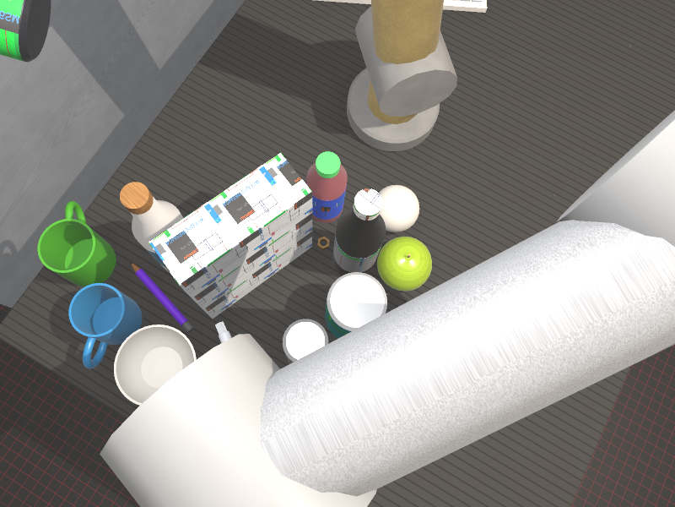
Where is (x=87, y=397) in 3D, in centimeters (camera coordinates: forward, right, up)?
(153.3, -65.6, -37.7)

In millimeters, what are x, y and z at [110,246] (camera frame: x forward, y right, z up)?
(823, -319, 10)

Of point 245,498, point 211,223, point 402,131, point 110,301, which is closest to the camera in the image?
point 245,498

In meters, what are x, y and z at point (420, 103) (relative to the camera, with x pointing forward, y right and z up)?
(0.780, 0.111, 0.200)

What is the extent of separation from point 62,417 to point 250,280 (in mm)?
1035

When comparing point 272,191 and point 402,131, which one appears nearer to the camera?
point 272,191

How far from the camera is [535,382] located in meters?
0.232

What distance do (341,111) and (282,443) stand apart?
72.3 centimetres

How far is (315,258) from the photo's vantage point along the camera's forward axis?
836 mm

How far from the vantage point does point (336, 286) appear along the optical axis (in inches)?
28.09

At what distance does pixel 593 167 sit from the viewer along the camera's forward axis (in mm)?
894

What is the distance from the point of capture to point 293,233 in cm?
72.1

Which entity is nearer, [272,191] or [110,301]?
[272,191]

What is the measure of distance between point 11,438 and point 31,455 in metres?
0.071

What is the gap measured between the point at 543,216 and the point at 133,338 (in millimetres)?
605

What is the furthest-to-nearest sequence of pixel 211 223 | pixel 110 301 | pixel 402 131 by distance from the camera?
1. pixel 402 131
2. pixel 110 301
3. pixel 211 223

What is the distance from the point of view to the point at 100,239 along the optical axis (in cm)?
77.5

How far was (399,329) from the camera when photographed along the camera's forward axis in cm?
24.9

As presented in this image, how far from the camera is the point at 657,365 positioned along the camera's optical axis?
1621 millimetres

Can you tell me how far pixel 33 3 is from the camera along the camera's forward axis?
0.490 meters

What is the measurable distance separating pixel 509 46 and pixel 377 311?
524mm

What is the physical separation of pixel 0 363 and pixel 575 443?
4.701 ft

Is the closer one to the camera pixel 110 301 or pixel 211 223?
pixel 211 223
